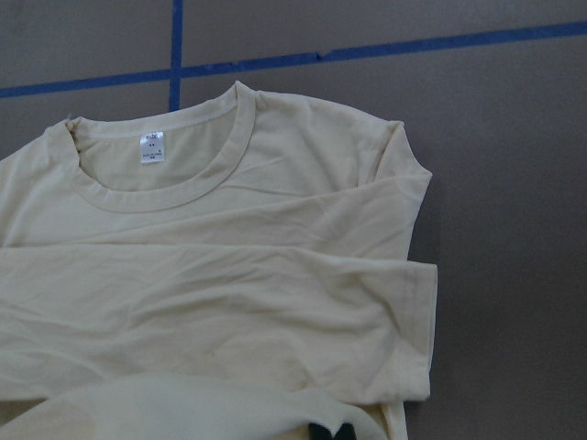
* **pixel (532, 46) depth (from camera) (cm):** 31.2
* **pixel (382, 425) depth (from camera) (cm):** 29.2
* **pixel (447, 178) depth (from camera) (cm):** 31.2
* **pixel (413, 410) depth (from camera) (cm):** 29.2
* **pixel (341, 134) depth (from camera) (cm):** 33.1
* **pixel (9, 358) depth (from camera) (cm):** 35.8
